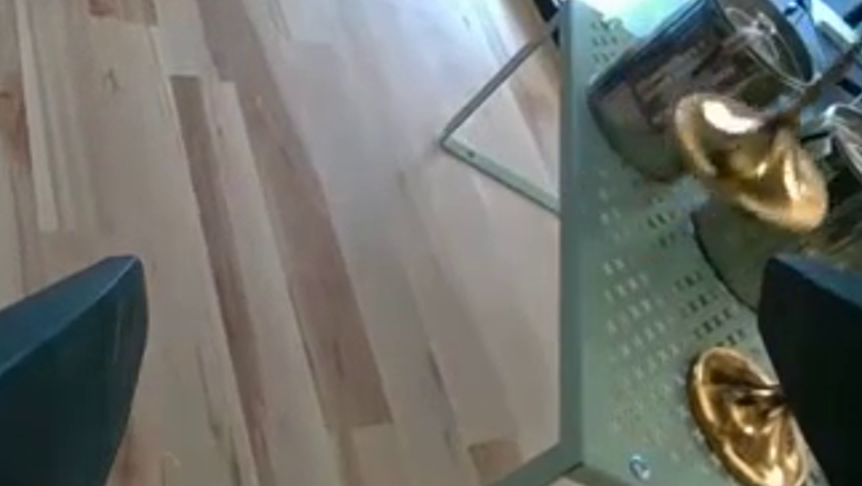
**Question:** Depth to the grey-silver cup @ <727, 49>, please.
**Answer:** Approx. 41.7 centimeters

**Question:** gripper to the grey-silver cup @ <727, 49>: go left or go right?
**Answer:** Right

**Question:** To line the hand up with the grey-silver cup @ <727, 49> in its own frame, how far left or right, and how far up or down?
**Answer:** Right: 15.2 centimeters, then down: 5.0 centimeters

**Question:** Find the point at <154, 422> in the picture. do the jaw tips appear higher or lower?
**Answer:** Higher

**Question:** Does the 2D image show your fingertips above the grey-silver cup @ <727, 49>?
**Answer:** No

